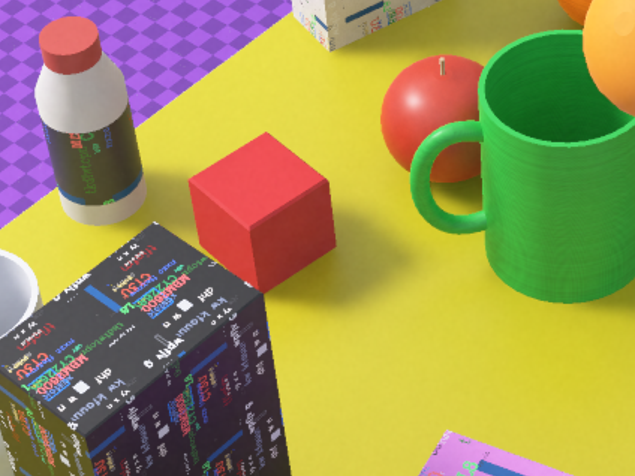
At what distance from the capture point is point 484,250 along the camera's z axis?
3.549 ft

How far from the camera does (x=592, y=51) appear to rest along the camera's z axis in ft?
2.71

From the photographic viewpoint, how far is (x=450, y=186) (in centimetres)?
111.7

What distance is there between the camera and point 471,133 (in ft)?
3.31

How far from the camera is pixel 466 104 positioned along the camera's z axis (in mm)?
1075

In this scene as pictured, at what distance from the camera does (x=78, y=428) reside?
0.80 meters

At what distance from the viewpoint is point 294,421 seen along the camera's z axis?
39.92 inches
